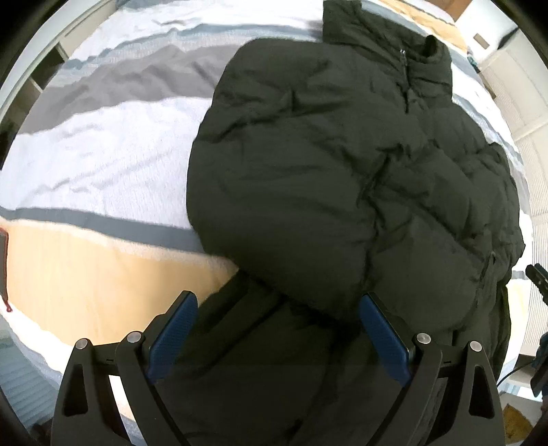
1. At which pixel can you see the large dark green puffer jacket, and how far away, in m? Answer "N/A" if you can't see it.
(342, 178), 0.147 m
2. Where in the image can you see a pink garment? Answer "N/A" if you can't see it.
N/A
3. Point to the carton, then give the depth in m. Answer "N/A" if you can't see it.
N/A
